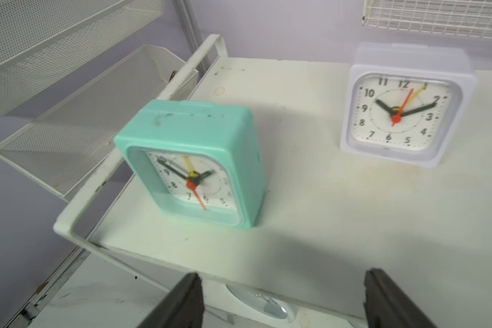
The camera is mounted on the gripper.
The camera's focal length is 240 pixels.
sideways and vertical correction to aim the gripper at the white square clock located at (407, 105)? Tell me briefly.
=> About 3in right and 2in up.
How far in front of the tool tip does the white square clock located at (407, 105) sit along the approach axis, ignoring sideways offset? Tell me briefly.
=> Approximately 3in.
